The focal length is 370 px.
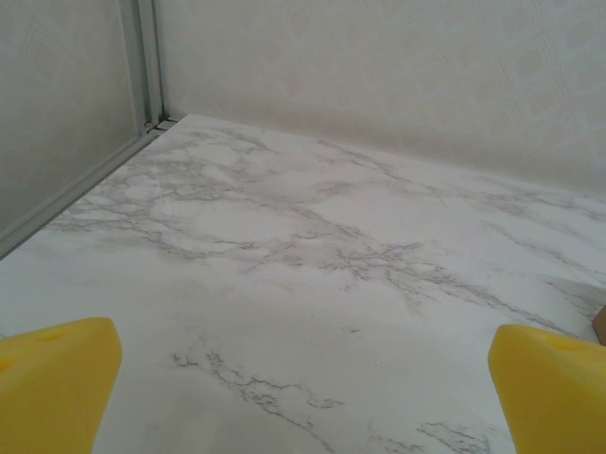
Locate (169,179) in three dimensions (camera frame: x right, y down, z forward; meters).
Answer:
(-0.126, -0.044, 0.354)

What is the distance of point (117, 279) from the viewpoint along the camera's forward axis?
0.817 ft

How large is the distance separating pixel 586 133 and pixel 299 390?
0.449m

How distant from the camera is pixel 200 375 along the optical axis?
203 mm

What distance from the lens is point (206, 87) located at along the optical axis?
0.489 meters

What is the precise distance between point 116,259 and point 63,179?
0.174 metres

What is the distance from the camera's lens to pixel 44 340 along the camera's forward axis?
7.8cm

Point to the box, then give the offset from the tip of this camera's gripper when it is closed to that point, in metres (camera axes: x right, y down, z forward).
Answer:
(601, 326), offset (0.212, 0.042, 0.165)

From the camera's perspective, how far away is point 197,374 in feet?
0.666

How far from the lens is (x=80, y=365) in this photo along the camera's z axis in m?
0.080

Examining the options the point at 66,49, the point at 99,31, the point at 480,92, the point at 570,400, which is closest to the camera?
the point at 570,400

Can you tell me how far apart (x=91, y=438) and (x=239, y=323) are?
14.9 cm

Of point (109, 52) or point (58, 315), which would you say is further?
point (109, 52)

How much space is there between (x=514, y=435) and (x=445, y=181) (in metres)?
0.367

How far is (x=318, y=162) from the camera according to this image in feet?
1.371

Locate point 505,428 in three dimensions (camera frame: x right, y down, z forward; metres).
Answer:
(0.111, 0.111, 0.200)

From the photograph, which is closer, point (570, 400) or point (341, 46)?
point (570, 400)

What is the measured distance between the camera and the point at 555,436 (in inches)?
2.82
